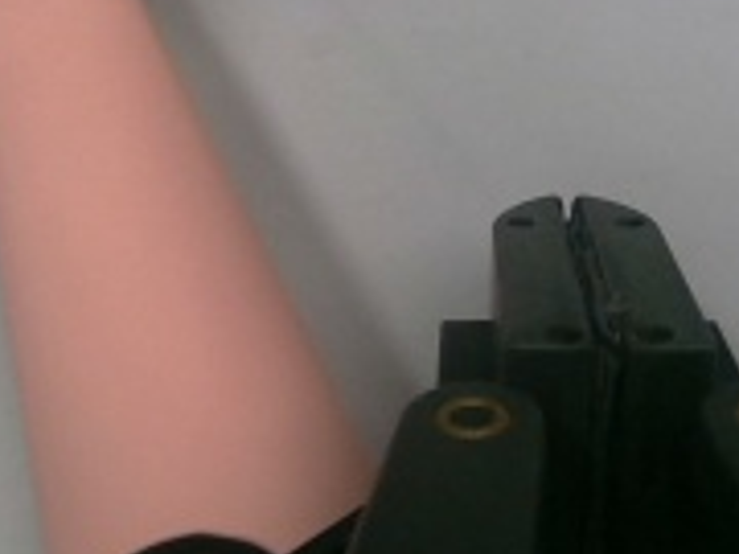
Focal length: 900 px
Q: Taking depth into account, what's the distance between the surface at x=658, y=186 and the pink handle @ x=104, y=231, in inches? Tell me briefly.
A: The surface at x=658, y=186 and the pink handle @ x=104, y=231 sit about 2.7in from each other.
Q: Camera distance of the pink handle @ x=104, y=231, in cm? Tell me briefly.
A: In camera coordinates, the pink handle @ x=104, y=231 has a depth of 9.6cm.
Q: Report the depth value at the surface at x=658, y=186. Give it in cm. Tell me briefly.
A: The camera is separated from the surface at x=658, y=186 by 11.6cm.
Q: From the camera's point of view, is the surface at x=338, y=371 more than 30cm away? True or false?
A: False.
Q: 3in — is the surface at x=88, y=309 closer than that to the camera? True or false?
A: False.
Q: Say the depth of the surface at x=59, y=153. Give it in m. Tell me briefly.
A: The surface at x=59, y=153 appears at a camera distance of 0.099m.
